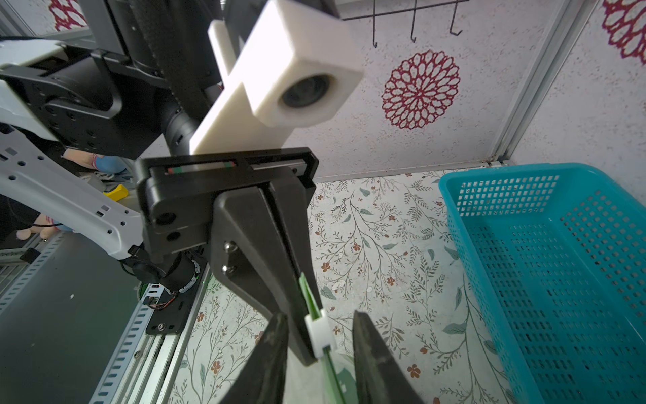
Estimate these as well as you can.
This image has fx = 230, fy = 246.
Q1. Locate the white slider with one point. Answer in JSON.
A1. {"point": [320, 333]}

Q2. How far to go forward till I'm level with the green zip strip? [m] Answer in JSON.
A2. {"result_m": 0.010}

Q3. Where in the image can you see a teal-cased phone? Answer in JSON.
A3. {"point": null}

